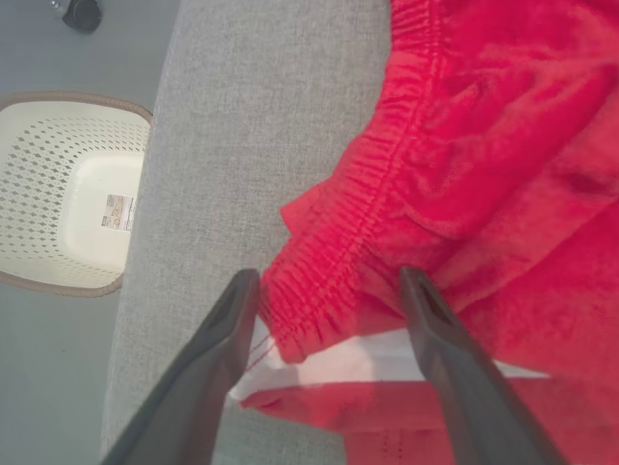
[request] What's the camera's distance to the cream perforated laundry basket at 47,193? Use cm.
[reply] 54.5 centimetres
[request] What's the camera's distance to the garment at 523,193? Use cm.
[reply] 10.0 centimetres
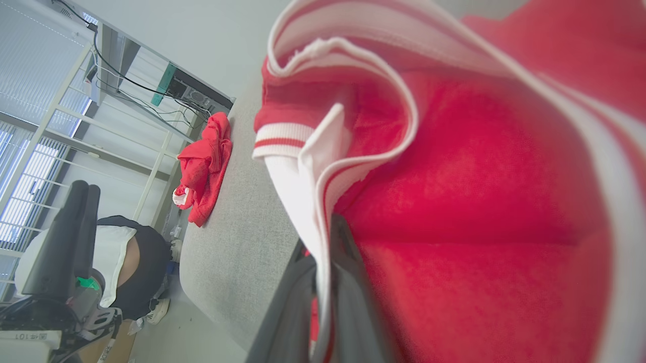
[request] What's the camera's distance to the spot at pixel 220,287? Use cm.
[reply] 29.1 centimetres
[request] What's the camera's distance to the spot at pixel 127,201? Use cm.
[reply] 186.8 centimetres
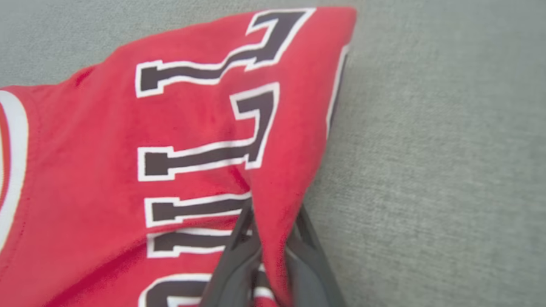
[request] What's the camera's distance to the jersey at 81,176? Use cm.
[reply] 10.8 centimetres
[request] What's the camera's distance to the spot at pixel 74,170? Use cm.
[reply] 11.0 centimetres
